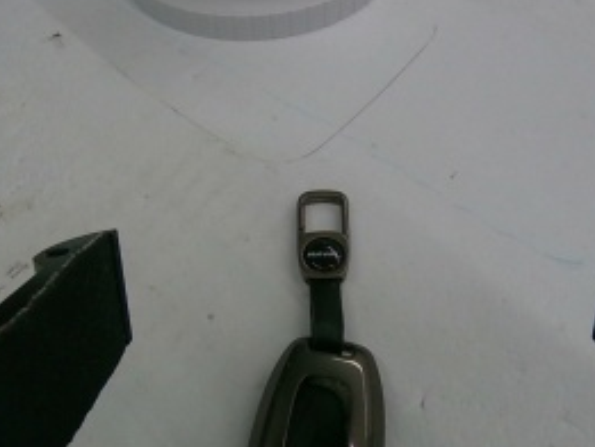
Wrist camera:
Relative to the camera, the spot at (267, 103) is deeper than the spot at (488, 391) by 7.5 centimetres.
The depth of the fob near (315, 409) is 15.2 centimetres.
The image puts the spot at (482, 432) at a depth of 16.1 centimetres.
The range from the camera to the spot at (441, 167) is 21.7 centimetres.
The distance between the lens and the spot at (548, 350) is 17.3 centimetres.
